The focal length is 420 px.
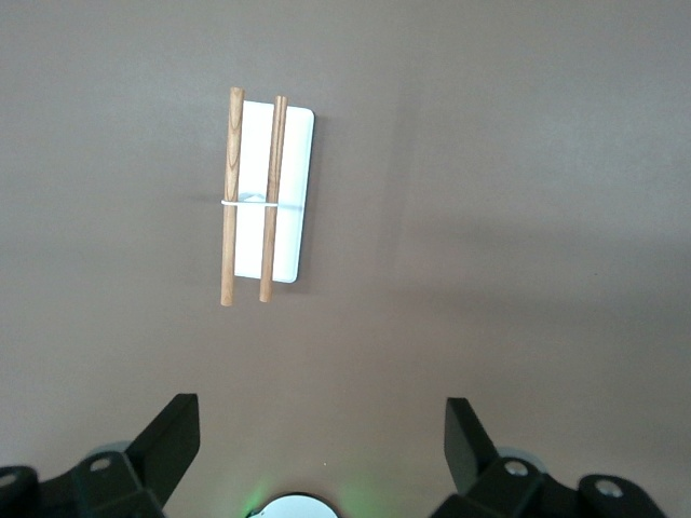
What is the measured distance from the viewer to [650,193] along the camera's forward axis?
561mm

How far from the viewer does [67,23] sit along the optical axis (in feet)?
1.764

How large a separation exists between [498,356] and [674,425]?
0.294 m

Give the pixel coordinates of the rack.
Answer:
(265,194)

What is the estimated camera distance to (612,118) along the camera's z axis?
1.781 ft

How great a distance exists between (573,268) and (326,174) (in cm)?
37.0

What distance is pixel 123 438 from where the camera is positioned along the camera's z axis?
662mm

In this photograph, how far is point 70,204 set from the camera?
58.7 cm

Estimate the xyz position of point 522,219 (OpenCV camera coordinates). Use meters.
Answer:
(0.238, -0.061, 0.574)

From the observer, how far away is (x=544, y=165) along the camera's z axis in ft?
1.831

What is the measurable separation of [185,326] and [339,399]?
0.842ft

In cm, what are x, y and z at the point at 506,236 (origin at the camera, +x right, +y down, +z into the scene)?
(21.9, -3.7, 57.9)

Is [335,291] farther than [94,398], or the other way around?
[94,398]

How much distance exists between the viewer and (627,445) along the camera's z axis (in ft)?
2.089

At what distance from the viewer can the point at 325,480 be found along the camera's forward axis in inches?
26.26

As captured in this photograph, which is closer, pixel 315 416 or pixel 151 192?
pixel 151 192

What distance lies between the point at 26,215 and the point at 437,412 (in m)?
0.666
